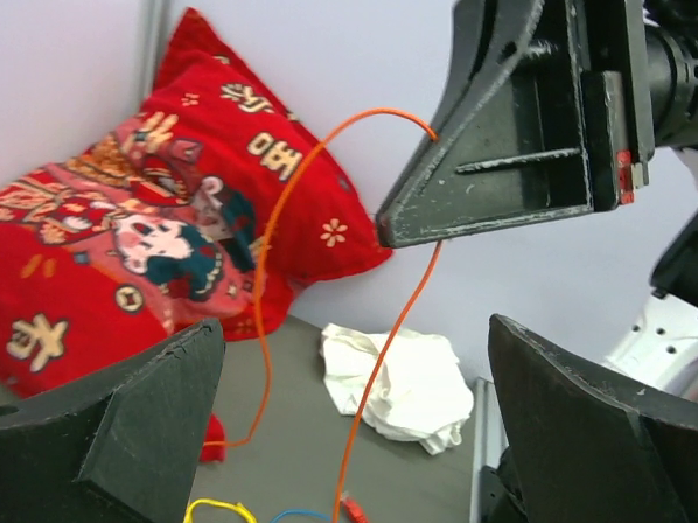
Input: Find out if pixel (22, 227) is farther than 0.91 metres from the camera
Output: No
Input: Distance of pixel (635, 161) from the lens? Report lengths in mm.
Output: About 168 millimetres from the camera.
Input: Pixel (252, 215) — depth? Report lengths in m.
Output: 0.695 metres or so.
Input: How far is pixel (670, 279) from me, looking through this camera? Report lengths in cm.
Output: I'd say 44.1 centimetres.
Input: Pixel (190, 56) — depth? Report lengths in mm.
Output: Depth: 736 millimetres.
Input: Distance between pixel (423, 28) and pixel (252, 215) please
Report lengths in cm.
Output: I get 37.3 centimetres.
